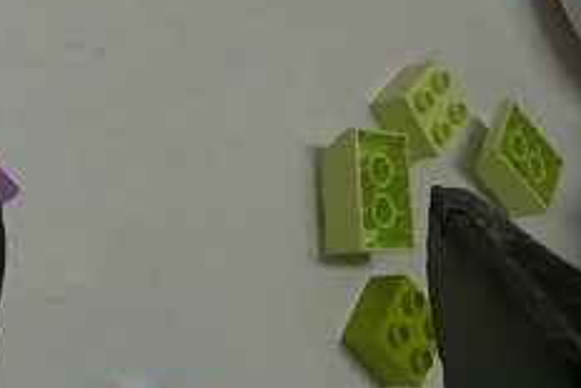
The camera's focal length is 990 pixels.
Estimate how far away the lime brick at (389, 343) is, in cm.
38.4
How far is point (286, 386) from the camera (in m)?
0.361
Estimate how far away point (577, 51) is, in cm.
54.6
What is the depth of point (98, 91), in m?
0.332
